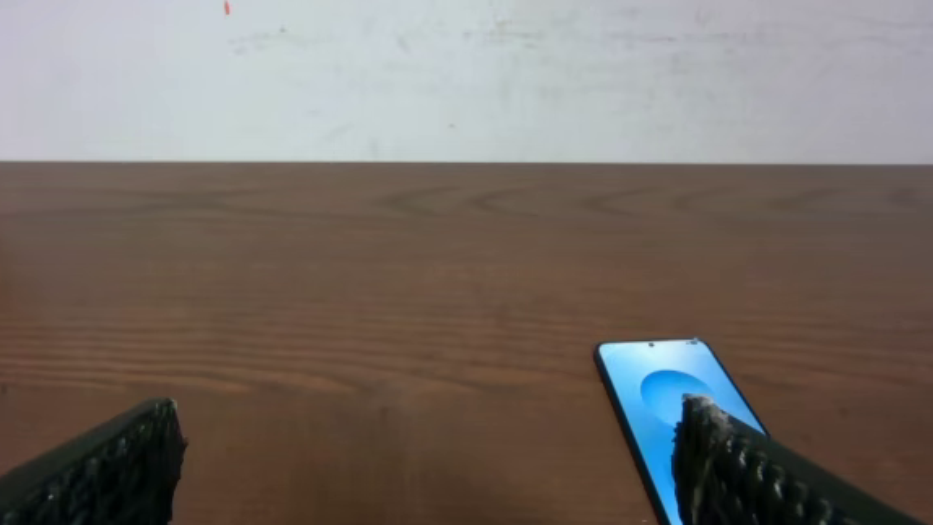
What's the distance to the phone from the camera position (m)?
0.32
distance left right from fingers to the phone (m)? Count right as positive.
+0.13
